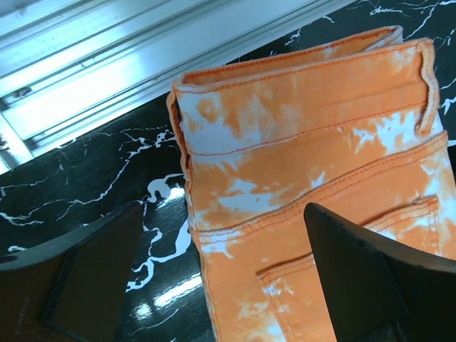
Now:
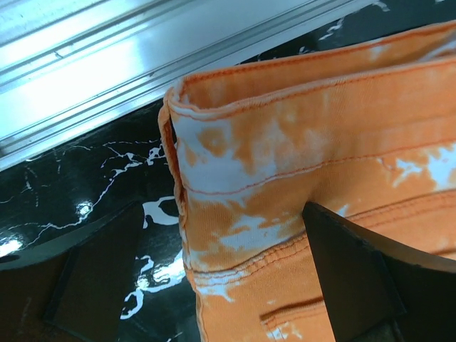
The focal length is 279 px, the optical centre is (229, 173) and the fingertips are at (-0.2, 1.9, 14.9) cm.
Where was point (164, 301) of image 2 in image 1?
[172, 271]
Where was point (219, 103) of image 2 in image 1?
[211, 82]
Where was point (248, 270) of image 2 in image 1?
[243, 230]
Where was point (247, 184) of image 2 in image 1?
[236, 147]
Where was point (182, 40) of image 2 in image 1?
[180, 49]
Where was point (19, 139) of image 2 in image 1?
[51, 133]
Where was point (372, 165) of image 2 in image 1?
[335, 134]
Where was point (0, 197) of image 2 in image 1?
[39, 177]
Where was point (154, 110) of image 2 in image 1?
[160, 103]
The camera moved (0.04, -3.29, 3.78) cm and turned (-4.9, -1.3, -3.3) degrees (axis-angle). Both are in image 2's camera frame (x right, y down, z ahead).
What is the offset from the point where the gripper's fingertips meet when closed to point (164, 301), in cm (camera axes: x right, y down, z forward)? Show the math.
In image 1: (172, 271)
Lens distortion: small
Without the rotation = (172, 271) rotated by (4.9, 1.3, 3.3) degrees = (175, 241)
Disparity in y = 241 − 301 = -60 px
Pixels from centre = 241 − 173 = 68 px
Depth = (focal length × move down − pixels from centre × move ahead) / disparity = (279 × (-3.29) − 68 × 3.78) / (-60) = (-917.91 − 257.04) / (-60) = -1174.95 / (-60) = 19.6 cm
Right of the camera = (x − centre x) × depth / focal length = (164 − 229) × 19.6 / 279 = -4.6 cm
Down from the camera = (y − centre y) × depth / focal length = (301 − 173) × 19.6 / 279 = 9.0 cm
From the fingertips = (right, down, depth) − fingertips = (-4.6, 9.0, 19.6) − (-0.2, 1.9, 14.9) = (-4.4, 7.1, 4.7) cm
Is that point where the fingertips would close? no
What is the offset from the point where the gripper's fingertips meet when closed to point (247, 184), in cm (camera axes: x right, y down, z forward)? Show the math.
In image 1: (236, 147)
Lens distortion: small
Without the rotation = (236, 147) rotated by (4.9, 1.3, 3.3) degrees = (245, 123)
Disparity in y = 123 − 184 = -61 px
Pixels from centre = 123 − 173 = -50 px
Depth = (focal length × move down − pixels from centre × move ahead) / disparity = (279 × (-3.29) − (-50) × 3.78) / (-61) = (-917.91 − (-189)) / (-61) = -728.91 / (-61) = 11.9 cm
Right of the camera = (x − centre x) × depth / focal length = (247 − 229) × 11.9 / 279 = 0.8 cm
Down from the camera = (y − centre y) × depth / focal length = (184 − 173) × 11.9 / 279 = 0.5 cm
From the fingertips = (right, down, depth) − fingertips = (0.8, 0.5, 11.9) − (-0.2, 1.9, 14.9) = (1.0, -1.4, -3.0) cm
Is that point where the fingertips would close? no
